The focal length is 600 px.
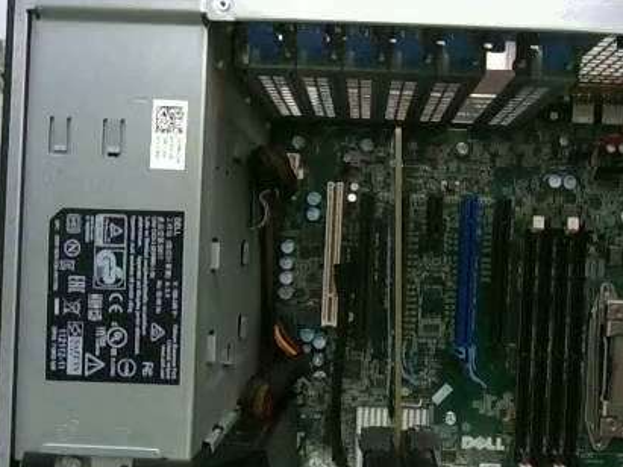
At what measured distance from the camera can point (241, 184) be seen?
0.989 ft

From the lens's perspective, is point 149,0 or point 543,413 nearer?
point 149,0

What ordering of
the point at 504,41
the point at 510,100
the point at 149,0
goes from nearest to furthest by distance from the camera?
the point at 149,0
the point at 504,41
the point at 510,100

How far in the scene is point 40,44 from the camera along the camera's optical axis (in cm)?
23.1

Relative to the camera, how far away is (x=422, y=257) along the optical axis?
0.362 metres

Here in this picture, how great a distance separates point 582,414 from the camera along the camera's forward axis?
0.349m

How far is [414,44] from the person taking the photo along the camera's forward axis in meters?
0.245

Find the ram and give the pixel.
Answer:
[399, 287]

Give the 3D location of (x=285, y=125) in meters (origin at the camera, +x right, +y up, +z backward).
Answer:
(-0.015, 0.066, -0.372)

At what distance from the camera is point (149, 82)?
228 millimetres

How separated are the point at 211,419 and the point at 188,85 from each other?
0.444 ft

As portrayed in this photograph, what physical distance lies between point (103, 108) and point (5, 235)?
2.32 inches

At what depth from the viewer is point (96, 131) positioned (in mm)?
229

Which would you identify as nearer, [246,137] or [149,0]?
[149,0]

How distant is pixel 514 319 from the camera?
1.166 feet

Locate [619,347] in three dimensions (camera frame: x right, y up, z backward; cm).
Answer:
(18.8, -7.0, -34.6)

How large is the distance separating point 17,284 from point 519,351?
0.271m

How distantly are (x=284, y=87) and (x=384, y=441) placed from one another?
0.200m
